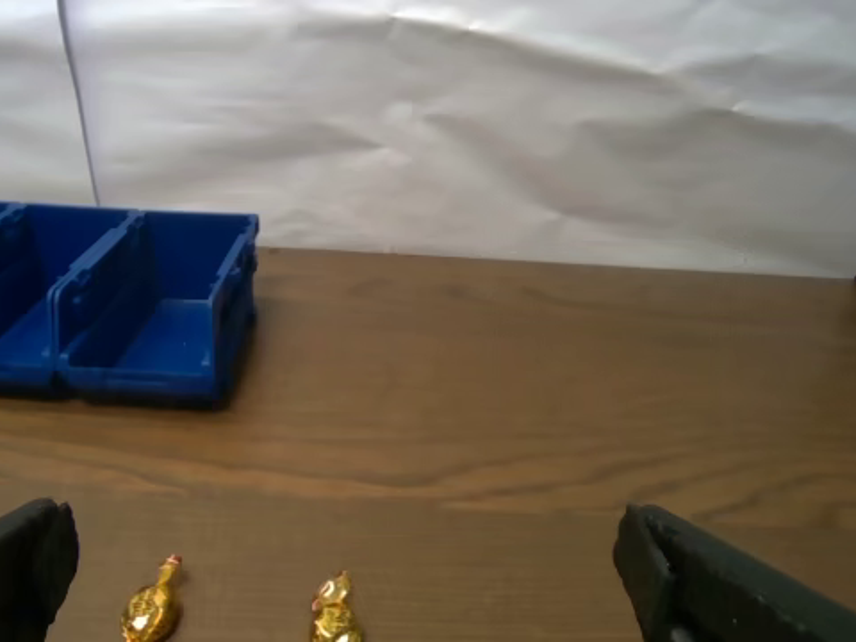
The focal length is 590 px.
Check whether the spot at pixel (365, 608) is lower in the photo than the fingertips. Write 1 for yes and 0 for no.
1
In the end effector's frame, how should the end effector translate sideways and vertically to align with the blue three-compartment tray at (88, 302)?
17.5 cm to the left; 9.0 cm down
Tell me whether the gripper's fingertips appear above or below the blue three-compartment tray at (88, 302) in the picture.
below
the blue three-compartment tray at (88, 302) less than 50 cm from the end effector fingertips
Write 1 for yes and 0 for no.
1
